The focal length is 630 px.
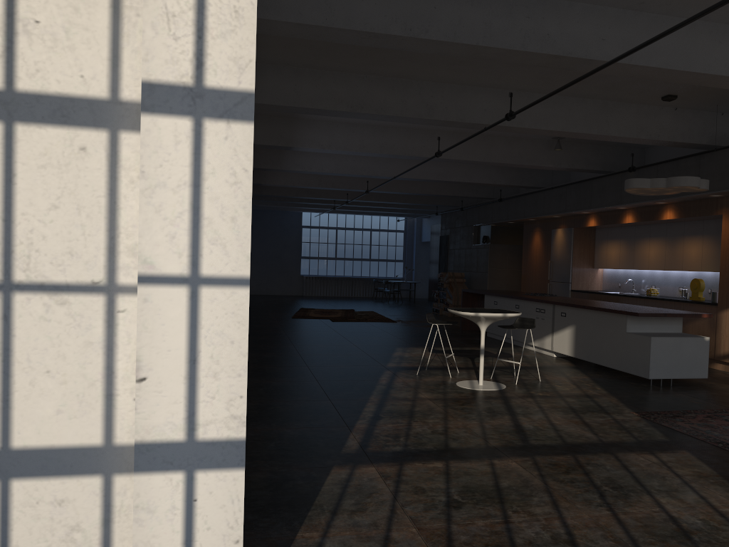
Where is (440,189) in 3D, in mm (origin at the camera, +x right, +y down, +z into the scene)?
(1371, -2754, 17687)

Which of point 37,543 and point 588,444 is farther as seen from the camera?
point 588,444

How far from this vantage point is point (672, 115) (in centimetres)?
943

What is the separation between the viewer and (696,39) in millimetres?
6156

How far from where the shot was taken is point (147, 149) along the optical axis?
231cm

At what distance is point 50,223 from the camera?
2.36m

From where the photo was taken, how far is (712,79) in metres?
6.38

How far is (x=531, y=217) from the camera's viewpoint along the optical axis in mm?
15143

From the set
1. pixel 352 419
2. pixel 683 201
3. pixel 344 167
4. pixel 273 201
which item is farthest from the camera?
pixel 273 201

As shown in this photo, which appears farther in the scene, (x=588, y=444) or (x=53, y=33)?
(x=588, y=444)

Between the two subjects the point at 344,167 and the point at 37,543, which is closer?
the point at 37,543

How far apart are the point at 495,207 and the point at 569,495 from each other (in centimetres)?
1365

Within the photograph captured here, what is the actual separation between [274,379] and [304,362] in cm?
147

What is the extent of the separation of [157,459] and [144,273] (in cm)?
70

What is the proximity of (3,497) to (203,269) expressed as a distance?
1.14m

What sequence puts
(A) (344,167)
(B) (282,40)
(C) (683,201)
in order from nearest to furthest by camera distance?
(B) (282,40), (C) (683,201), (A) (344,167)

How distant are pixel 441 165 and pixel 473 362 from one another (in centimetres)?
624

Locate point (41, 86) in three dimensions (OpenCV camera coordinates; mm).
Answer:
(-1296, -743, 2336)

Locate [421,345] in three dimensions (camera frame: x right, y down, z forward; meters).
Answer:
(0.55, 1.08, 11.64)

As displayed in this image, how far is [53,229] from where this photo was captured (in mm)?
2365

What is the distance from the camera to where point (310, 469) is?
4521 mm

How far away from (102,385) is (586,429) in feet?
15.4

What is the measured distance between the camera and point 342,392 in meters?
7.26
